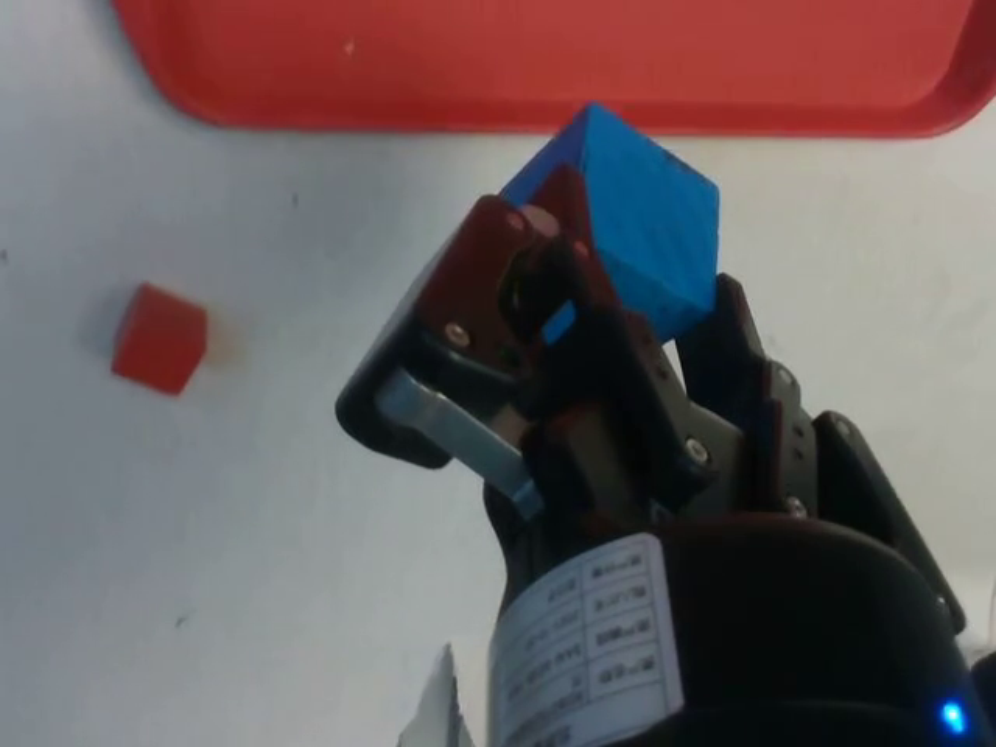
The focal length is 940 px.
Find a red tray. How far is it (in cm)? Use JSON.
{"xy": [883, 69], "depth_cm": 41.2}
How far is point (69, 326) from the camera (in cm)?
39.7
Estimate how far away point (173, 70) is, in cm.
33.4
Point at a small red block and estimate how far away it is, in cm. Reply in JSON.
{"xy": [161, 349], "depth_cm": 38.2}
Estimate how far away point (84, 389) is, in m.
0.42
